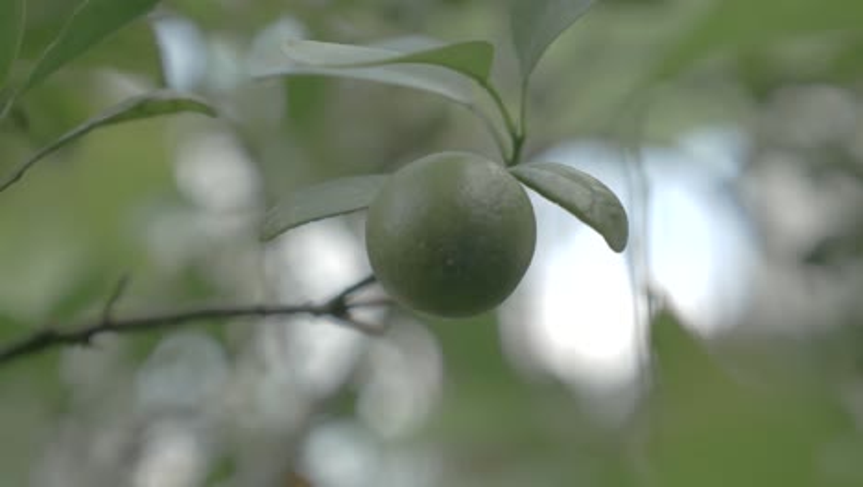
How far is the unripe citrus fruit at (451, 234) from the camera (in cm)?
48.5
